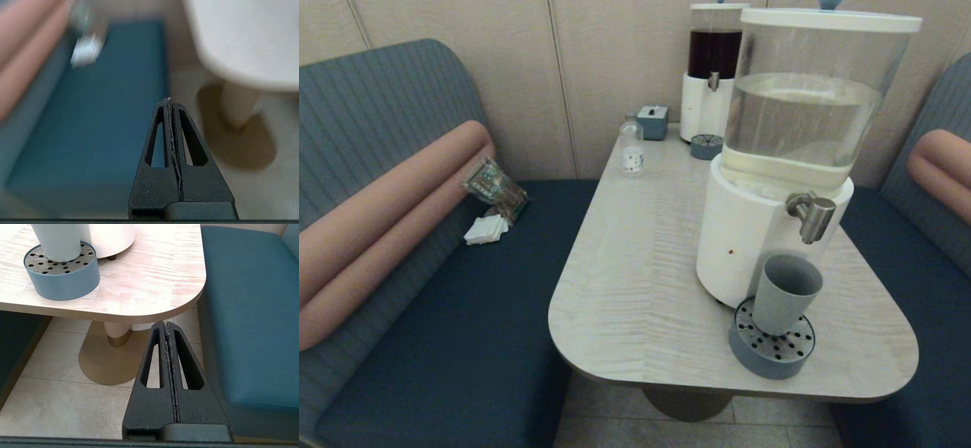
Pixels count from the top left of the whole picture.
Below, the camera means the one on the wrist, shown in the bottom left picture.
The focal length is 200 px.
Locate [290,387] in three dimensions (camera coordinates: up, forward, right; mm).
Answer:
(-140, 549, 388)

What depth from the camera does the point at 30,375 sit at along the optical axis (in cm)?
101.9

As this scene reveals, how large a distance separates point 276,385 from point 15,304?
0.639m

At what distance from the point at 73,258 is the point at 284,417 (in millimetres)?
667

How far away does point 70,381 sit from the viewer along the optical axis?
1001 millimetres

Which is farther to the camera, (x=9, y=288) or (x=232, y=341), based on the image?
(x=232, y=341)

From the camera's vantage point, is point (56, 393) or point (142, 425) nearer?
point (142, 425)

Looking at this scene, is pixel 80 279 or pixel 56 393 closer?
pixel 80 279

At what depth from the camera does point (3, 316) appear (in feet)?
2.698

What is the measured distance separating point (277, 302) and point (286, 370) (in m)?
0.302

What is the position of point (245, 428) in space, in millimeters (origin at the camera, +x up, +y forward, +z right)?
(-306, 663, 318)

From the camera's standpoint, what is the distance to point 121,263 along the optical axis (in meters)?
0.409

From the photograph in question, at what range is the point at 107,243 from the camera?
1.280 feet

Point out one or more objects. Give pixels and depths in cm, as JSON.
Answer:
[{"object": "cup", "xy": [56, 241], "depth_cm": 30.5}]

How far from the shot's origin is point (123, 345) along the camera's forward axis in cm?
117.3

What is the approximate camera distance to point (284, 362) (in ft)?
1.944

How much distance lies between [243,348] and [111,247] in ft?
1.583

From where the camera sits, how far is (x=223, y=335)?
679 mm
